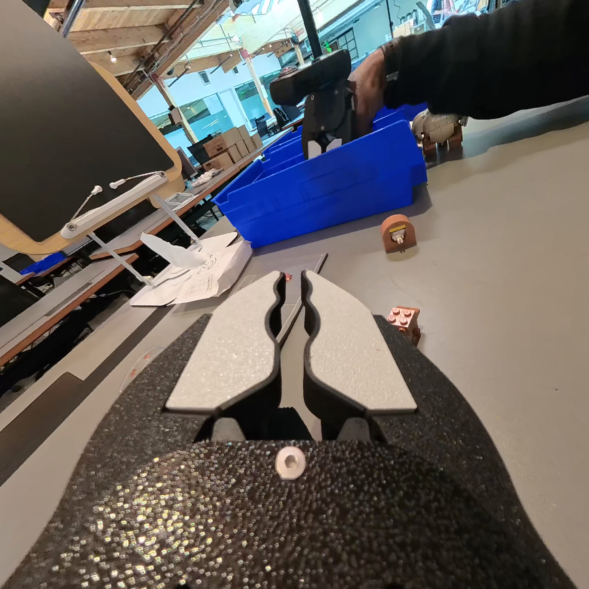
[INFO] sensor-to-point at column 96, row 524 distance: 0.041 m
[INFO] distance from camera to the blue plastic bin at column 318, row 197: 0.344 m
[INFO] the grey tabletop at column 510, row 286 depth value: 0.184 m
[INFO] viewer distance to the point at column 58, row 99: 0.419 m
[INFO] the point at column 318, row 432 distance from viewpoint: 0.164 m
[INFO] the point at column 529, row 314 vs the point at column 98, row 581 nearer: the point at column 98, row 581
[INFO] depth of the point at column 282, row 424: 0.178 m
